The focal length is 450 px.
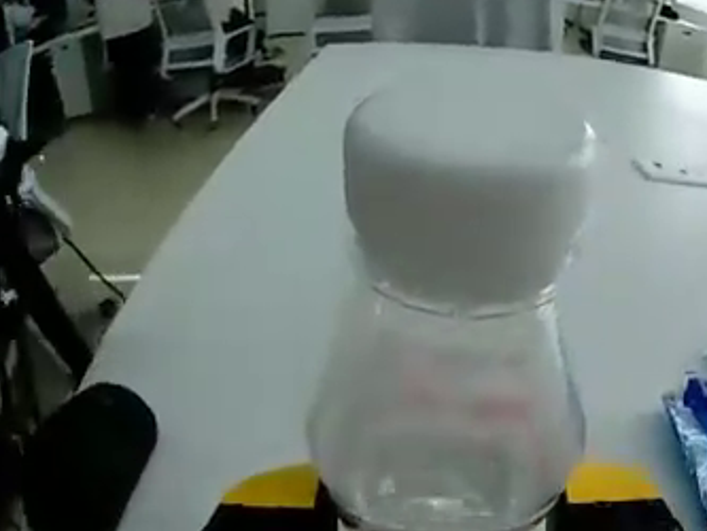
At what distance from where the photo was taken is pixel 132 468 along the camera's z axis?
0.612 ft

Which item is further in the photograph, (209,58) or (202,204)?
(209,58)

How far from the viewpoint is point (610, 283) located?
27.3 cm

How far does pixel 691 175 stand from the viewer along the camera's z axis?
0.392m

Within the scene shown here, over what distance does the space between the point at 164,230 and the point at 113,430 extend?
1.731 meters

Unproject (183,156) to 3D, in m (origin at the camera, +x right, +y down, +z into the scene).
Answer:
(-0.968, -0.597, 2.339)

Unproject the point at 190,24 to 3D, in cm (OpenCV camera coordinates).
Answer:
(-108.3, -146.2, 237.8)

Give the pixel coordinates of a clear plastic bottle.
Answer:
(446, 379)

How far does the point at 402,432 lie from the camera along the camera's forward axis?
0.071 meters

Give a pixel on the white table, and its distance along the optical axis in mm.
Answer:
[640, 272], 278 mm

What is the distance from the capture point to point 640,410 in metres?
0.194

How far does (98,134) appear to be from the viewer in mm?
2872

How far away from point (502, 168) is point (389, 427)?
0.154ft

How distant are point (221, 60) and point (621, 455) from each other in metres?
2.837

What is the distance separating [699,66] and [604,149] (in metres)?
3.420

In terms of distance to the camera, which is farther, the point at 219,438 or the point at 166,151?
the point at 166,151

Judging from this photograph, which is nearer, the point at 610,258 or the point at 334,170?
the point at 610,258

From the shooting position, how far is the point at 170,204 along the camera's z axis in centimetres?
192.5

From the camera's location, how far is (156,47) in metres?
2.545
